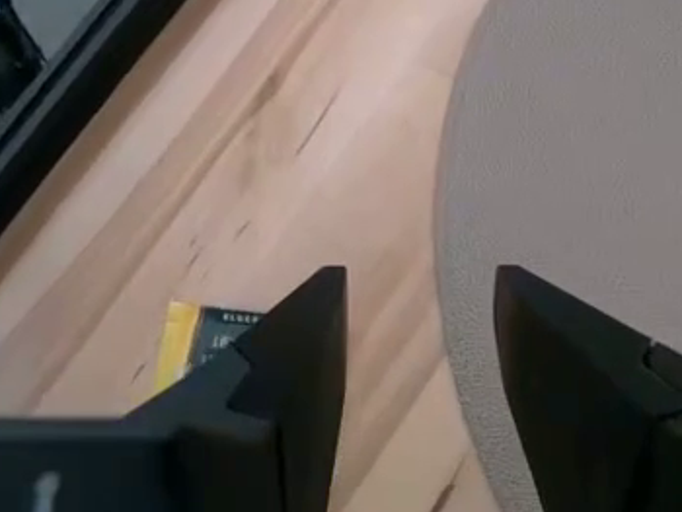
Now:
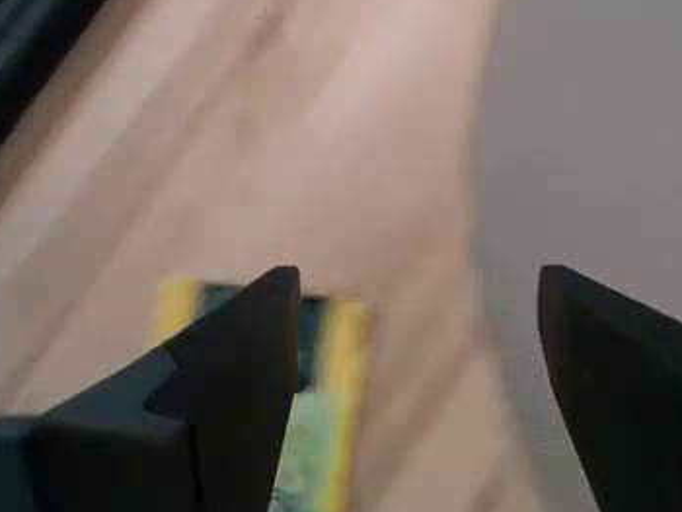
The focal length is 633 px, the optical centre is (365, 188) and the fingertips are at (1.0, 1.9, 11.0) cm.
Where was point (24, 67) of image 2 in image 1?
[51, 131]
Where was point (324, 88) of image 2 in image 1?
[314, 136]
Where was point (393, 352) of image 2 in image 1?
[366, 367]
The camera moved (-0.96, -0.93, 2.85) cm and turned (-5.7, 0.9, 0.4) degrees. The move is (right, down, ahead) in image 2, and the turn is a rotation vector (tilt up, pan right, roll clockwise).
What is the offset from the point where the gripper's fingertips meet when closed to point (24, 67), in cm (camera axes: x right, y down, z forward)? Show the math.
Same point in image 1: (51, 131)
Lens distortion: small
Corrected for the turn = (51, 131) rotated by (5.7, -0.9, -0.4) degrees = (33, 68)
Disparity in x = 33 - 24 = 9 px, too small to triangulate
Estimated depth: about 22.1 cm
Right of the camera = (x - centre x) * depth / focal length = (24 - 365) * 22.1 / 633 = -11.9 cm
Down from the camera = (y - centre y) * depth / focal length = (67 - 188) * 22.1 / 633 = -4.2 cm
From the fingertips = (right, down, depth) - fingertips = (-11.9, -4.2, 22.1) - (1.0, 1.9, 11.0) = (-12.9, -6.1, 11.1) cm
Would closing now pinch that exact spot? no
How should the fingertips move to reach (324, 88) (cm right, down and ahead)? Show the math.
Same point in image 1: (314, 136)
Lens distortion: small
Corrected for the turn = (314, 136) rotated by (5.7, -0.9, -0.4) degrees = (303, 72)
Disparity in x = 303 - 324 = -21 px
Pixels from centre = 303 - 365 = -62 px
Depth = (focal length * move right - pixels from centre * move ahead) / disparity = (633 * (-0.96) - (-62) * 2.85) / (-21) = (-607.68 - (-176.7)) / (-21) = -430.98 / (-21) = 20.5 cm
Right of the camera = (x - centre x) * depth / focal length = (324 - 365) * 20.5 / 633 = -1.3 cm
Down from the camera = (y - centre y) * depth / focal length = (88 - 188) * 20.5 / 633 = -3.2 cm
From the fingertips = (right, down, depth) - fingertips = (-1.3, -3.2, 20.5) - (1.0, 1.9, 11.0) = (-2.3, -5.1, 9.5) cm
Would closing now pinch that exact spot? no
